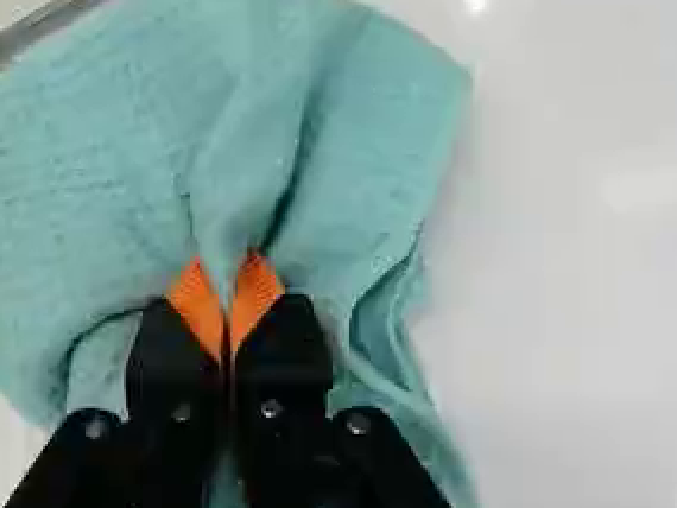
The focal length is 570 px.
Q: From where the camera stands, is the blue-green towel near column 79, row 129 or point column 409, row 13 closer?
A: The blue-green towel near column 79, row 129
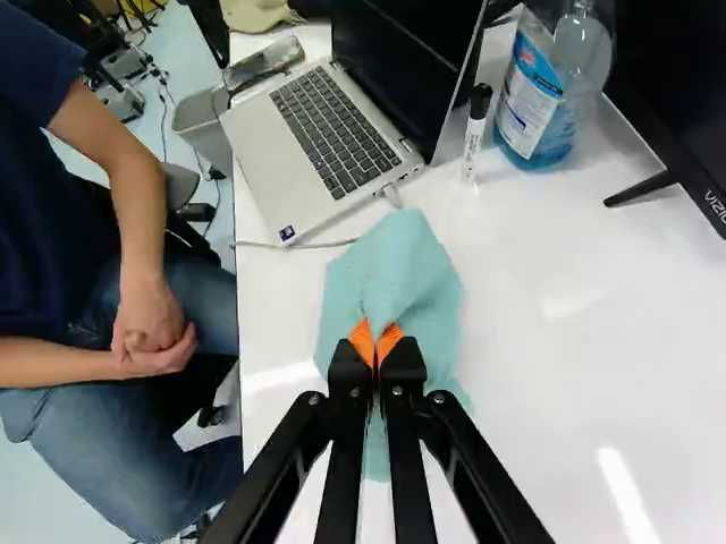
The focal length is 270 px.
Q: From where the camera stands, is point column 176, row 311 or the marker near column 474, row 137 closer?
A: The marker near column 474, row 137
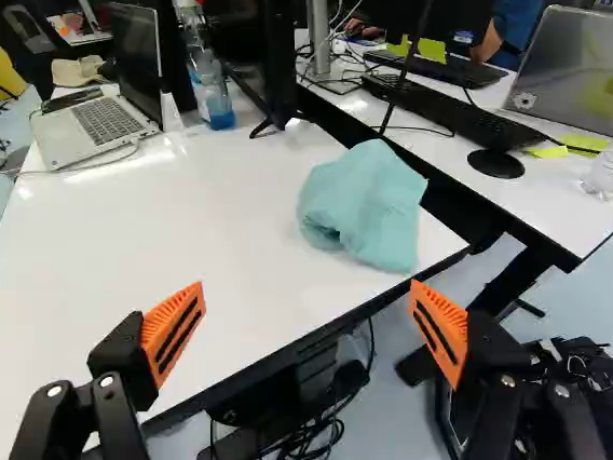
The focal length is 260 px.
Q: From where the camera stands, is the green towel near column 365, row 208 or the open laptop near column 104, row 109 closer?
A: The green towel
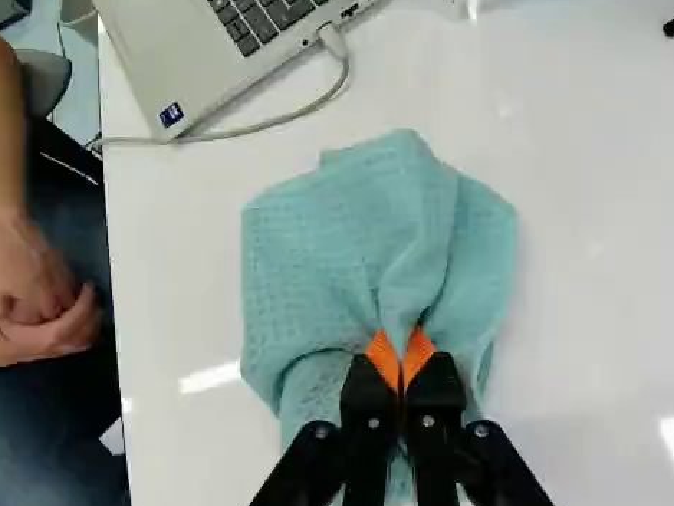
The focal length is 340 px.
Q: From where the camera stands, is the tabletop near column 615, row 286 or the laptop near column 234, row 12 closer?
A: The tabletop
